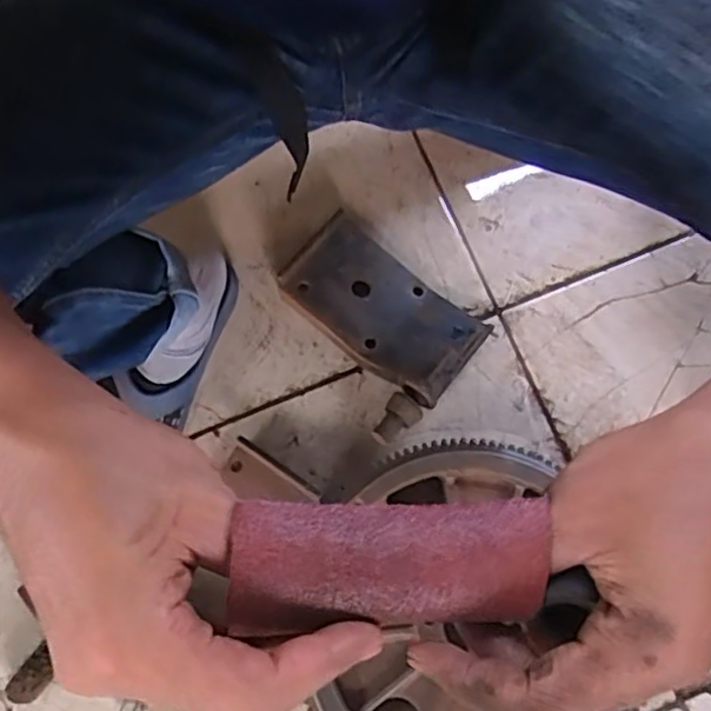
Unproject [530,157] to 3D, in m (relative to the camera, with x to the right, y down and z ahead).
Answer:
(0.118, -0.134, 0.476)

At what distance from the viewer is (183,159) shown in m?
0.437

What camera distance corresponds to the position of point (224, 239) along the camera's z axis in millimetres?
740

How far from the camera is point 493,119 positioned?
1.497 ft

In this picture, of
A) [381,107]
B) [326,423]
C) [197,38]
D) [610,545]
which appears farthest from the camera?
[326,423]

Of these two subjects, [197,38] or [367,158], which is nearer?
[197,38]

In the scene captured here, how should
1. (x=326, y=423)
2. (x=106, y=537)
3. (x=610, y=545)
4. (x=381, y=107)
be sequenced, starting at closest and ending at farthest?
(x=106, y=537)
(x=610, y=545)
(x=381, y=107)
(x=326, y=423)

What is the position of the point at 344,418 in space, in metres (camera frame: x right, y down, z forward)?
(-0.011, 0.064, 0.713)

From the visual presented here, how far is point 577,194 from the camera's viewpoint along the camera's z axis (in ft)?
2.475

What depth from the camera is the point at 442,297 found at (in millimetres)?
732

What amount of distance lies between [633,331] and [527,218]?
6.35 inches

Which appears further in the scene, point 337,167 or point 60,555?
point 337,167

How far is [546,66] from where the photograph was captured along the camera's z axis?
0.406m

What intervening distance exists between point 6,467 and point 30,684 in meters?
0.551

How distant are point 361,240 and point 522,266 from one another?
0.170 m

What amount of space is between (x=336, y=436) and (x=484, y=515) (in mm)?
488

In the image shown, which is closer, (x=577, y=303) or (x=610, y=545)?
(x=610, y=545)

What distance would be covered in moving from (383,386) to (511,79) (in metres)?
0.358

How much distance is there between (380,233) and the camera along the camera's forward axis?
0.751m

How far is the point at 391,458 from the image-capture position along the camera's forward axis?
684mm

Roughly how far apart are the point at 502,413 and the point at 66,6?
0.511 meters

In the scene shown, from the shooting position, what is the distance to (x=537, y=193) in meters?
0.756

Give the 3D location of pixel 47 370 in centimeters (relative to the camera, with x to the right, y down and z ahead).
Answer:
(-9.5, 0.5, 21.6)
